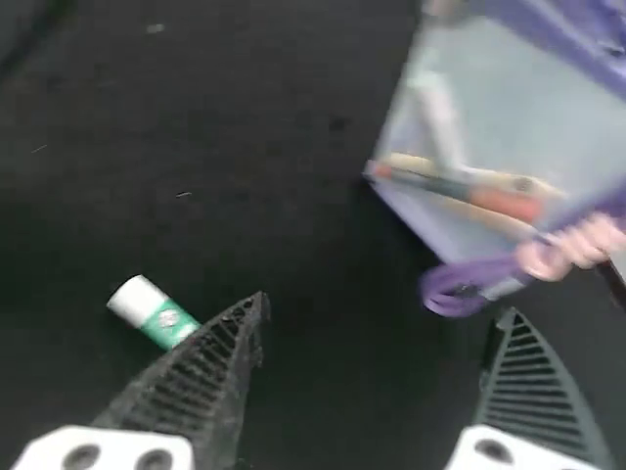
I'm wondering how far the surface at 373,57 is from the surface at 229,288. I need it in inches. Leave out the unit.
10.4
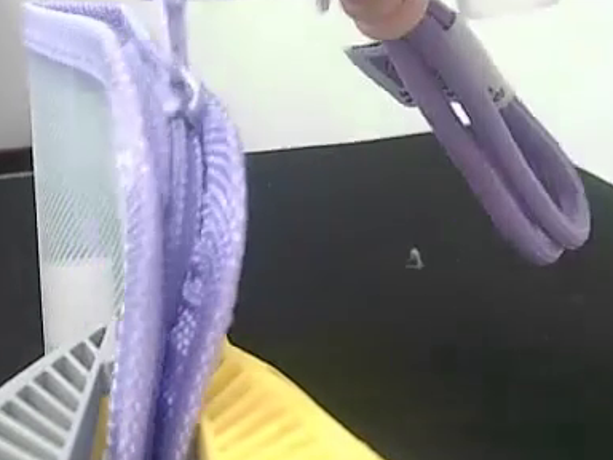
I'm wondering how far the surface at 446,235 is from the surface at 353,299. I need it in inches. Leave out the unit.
4.9
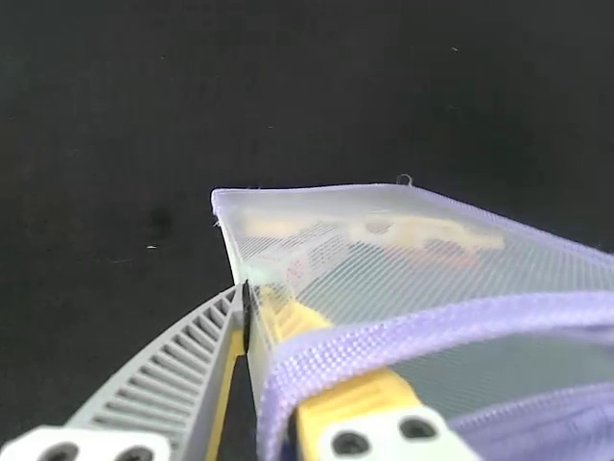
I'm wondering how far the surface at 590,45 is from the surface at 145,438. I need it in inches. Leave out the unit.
17.2
